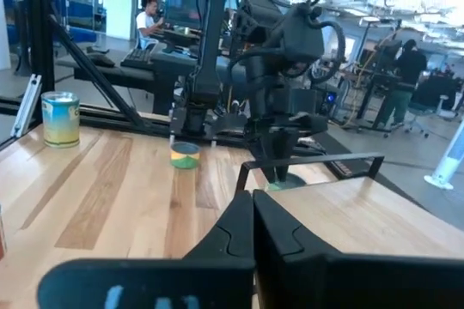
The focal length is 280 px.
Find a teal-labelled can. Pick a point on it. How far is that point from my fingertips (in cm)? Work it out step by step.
Where the fingertips would meet: pixel (246, 203), depth: about 10.9 cm
Teal-labelled can: pixel (58, 101), depth: about 53.1 cm
Forward = object depth - fingertip depth = 53.1 - 10.9 = 42.2 cm
Right of the fingertips: about -31.9 cm
Down from the fingertips: about -12.3 cm
Straight-line distance = sqrt(forward^2 + right^2 + down^2) = sqrt(42.2^2 + (-31.9)^2 + (-12.3)^2) = 54.3 cm
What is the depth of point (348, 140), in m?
3.699
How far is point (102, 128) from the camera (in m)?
0.693
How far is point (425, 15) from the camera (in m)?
4.008
